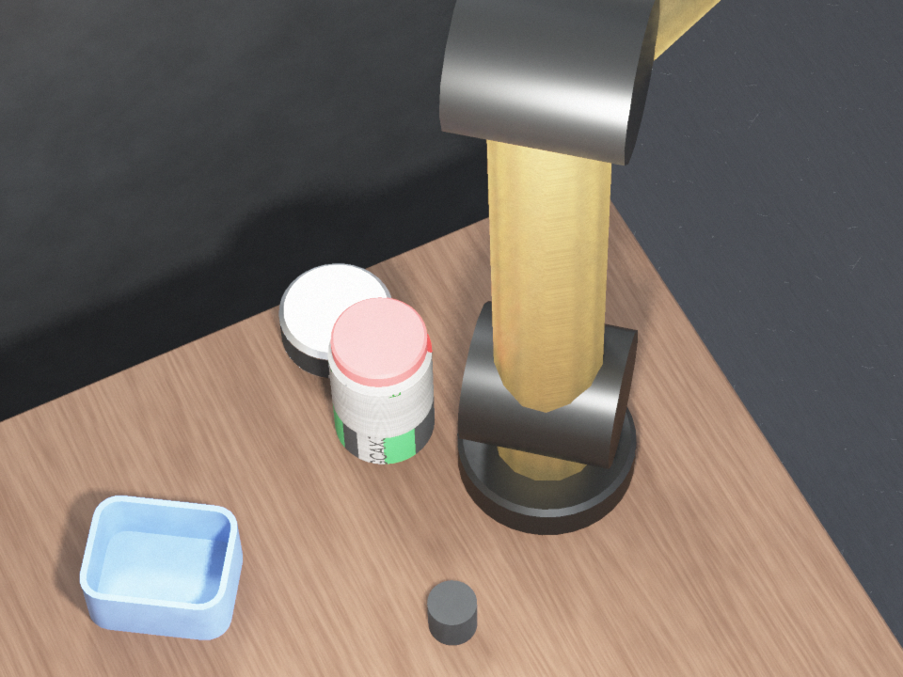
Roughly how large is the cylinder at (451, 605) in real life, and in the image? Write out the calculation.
Physical size ≈ 4.6 cm
Opposite edges: (451, 580), (453, 645)
Size in pixels = √((453 − 451)² + (645 − 580)²) = 65 px
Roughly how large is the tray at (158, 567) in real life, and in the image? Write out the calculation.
Physical size ≈ 10.8 cm
Opposite edges: (83, 559), (239, 576)
Size in pixels = √((239 − 83)² + (576 − 559)²) = 157 px
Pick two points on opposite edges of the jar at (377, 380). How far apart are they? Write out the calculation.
Physical size ≈ 7.1 cm
Opposite edges: (331, 385), (431, 376)
Size in pixels = √((431 − 331)² + (385 − 376)²) = 100 px
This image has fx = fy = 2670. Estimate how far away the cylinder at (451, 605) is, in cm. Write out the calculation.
Depth = focal length × physical size ÷ size in pixels = 2670 × 4.6 ÷ 65 = 189.0 cm
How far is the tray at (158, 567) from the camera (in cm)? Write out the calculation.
Depth = focal length × physical size ÷ size in pixels = 2670 × 10.8 ÷ 157 = 183.7 cm
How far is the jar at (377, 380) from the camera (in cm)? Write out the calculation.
Depth = focal length × physical size ÷ size in pixels = 2670 × 7.1 ÷ 100 = 189.6 cm
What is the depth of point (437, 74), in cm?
222.4
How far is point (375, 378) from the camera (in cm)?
183.6
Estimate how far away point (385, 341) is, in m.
1.850
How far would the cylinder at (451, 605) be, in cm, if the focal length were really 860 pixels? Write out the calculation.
Depth = focal length × physical size ÷ size in pixels = 860 × 4.6 ÷ 65 = 60.9 cm
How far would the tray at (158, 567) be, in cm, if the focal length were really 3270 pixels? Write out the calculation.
Depth = focal length × physical size ÷ size in pixels = 3270 × 10.8 ÷ 157 = 224.9 cm
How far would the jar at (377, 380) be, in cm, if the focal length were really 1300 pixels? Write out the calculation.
Depth = focal length × physical size ÷ size in pixels = 1300 × 7.1 ÷ 100 = 92.3 cm
